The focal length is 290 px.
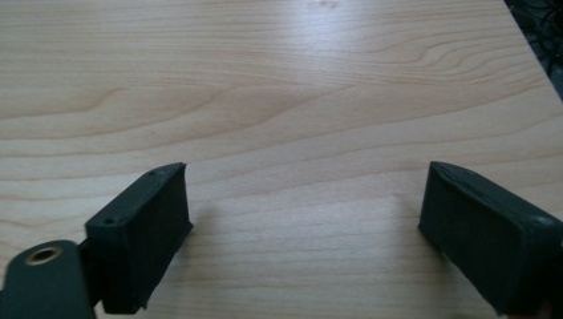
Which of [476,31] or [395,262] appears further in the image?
[476,31]

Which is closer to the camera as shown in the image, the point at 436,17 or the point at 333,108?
the point at 333,108

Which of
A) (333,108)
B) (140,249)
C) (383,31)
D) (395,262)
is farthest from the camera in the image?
(383,31)

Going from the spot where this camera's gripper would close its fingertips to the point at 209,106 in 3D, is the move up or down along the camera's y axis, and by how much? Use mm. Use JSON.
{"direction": "up", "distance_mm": 30}

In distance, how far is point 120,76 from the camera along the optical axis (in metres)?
0.142

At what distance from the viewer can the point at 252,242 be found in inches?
3.98

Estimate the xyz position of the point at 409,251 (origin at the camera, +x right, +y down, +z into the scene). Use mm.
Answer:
(44, 31, 98)

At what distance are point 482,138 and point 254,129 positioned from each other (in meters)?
0.094

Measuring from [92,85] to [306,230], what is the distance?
12.3cm

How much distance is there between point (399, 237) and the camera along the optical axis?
0.100 m

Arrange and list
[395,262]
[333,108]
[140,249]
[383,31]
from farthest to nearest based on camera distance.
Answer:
[383,31], [333,108], [395,262], [140,249]

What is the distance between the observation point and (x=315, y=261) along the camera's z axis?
0.319 feet

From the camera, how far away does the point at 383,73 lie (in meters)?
0.135

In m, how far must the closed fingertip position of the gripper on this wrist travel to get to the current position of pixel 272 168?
0.013

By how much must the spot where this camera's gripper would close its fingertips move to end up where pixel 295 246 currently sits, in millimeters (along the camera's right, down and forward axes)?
(-4, 24, -12)

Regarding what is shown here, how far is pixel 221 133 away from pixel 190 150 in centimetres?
1.5

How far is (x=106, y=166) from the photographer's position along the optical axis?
11.8 centimetres

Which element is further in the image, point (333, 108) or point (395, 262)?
point (333, 108)

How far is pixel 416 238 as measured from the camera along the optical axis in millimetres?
100

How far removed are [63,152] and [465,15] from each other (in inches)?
8.13

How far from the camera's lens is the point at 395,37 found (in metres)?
0.146

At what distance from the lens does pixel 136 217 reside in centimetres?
6.3

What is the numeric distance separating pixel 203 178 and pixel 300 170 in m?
0.038

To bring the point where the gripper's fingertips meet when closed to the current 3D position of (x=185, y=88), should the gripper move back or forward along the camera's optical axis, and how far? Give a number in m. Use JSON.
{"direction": "forward", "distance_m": 0.024}

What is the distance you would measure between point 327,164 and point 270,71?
56mm

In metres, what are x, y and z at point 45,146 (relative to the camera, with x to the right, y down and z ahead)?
(-0.101, -0.005, 0.123)

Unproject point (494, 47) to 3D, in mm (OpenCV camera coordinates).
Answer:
(105, -55, 141)
